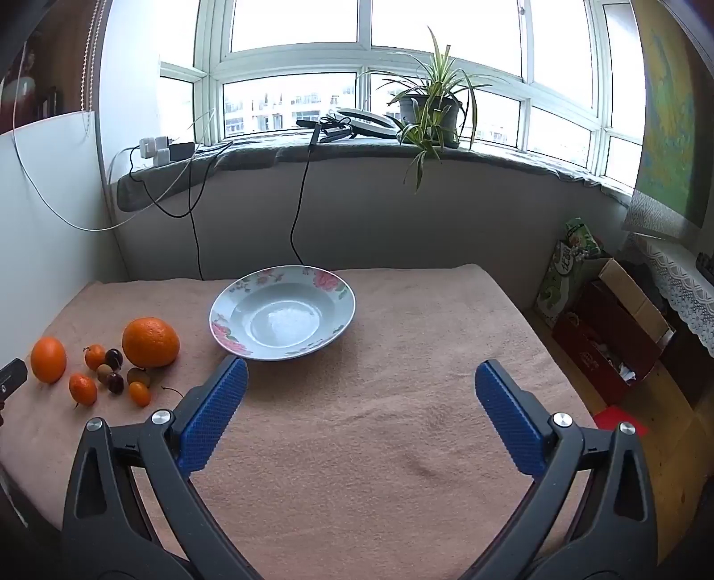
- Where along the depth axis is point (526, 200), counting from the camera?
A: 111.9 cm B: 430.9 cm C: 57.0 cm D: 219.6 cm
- C
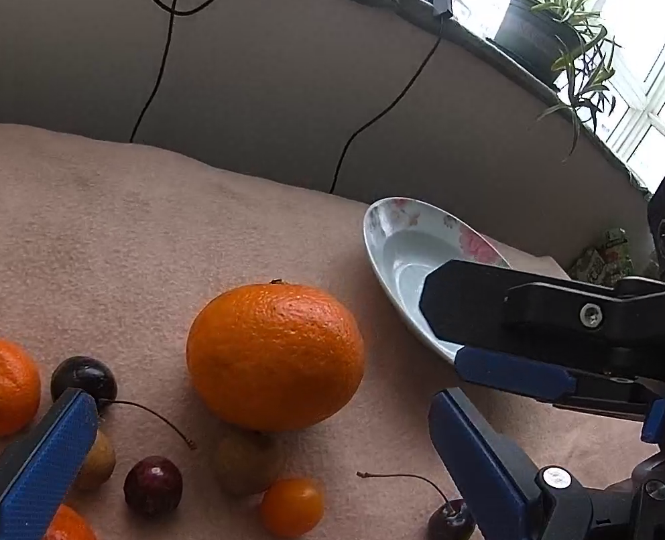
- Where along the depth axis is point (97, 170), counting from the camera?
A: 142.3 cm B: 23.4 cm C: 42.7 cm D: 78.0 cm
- B
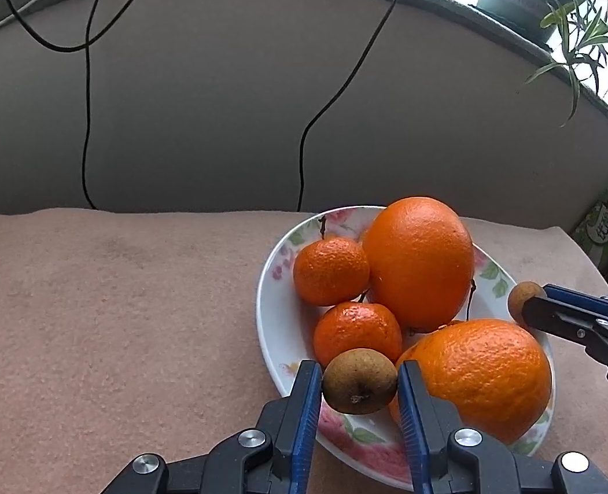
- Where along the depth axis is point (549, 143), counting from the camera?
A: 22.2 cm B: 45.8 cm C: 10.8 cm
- B
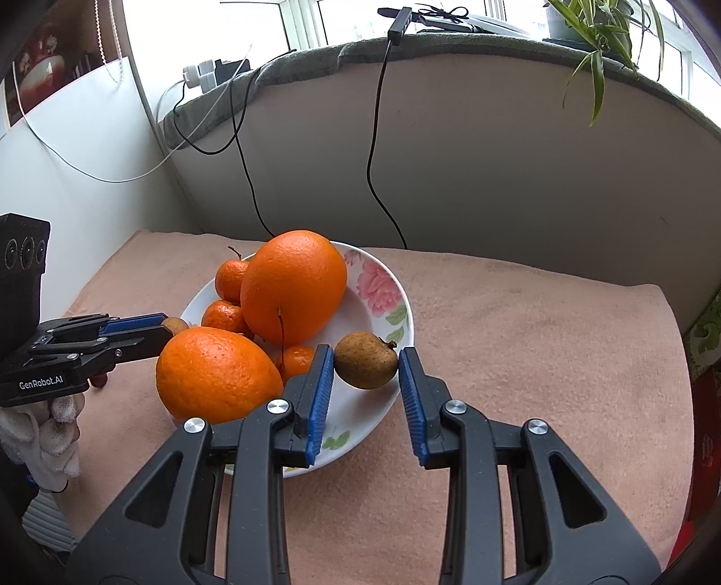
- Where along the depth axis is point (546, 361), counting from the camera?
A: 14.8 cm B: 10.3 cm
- A
